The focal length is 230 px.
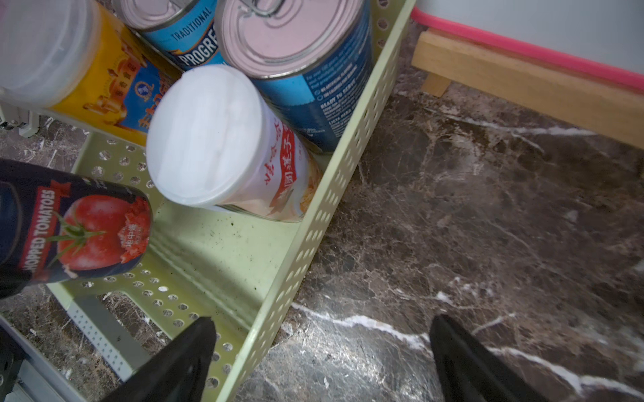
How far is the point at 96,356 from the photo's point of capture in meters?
0.271

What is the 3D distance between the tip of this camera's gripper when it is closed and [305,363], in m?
0.137

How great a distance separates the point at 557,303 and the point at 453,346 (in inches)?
5.84

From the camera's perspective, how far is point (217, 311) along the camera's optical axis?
22.5cm

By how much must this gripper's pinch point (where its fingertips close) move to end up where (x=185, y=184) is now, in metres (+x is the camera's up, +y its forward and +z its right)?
(0.058, 0.007, -0.062)

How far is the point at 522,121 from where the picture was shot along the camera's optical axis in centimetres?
17.8

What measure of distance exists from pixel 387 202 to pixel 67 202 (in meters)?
0.230

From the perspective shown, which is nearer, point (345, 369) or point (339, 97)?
point (339, 97)

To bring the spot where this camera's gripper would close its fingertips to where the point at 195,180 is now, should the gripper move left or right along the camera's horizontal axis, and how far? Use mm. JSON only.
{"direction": "left", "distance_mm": 56}

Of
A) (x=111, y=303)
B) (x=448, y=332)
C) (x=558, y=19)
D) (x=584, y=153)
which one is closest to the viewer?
(x=448, y=332)

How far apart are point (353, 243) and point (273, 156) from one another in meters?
0.116

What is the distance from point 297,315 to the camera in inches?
8.23

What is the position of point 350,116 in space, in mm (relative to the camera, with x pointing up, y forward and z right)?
(56, 159, 22)

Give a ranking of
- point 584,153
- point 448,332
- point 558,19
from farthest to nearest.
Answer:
point 584,153
point 558,19
point 448,332

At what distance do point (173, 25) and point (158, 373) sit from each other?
17.5cm

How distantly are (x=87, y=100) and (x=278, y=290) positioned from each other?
14.9 centimetres

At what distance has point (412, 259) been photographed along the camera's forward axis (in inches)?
7.39

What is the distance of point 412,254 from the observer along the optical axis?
0.618ft

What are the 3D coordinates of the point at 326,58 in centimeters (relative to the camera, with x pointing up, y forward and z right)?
(6.4, 10.8, 0.3)

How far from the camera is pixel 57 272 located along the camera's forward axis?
14.5cm

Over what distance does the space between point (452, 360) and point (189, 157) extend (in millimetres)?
130

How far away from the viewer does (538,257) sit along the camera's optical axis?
165 millimetres

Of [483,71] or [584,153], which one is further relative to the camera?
[584,153]

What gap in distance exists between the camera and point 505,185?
0.176m

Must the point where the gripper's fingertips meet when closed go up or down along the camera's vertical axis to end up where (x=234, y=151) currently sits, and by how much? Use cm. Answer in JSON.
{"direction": "up", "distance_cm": 7.1}

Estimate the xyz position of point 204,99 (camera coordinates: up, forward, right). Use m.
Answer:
(0.044, 0.105, -0.053)

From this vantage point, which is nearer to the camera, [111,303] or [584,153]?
[584,153]
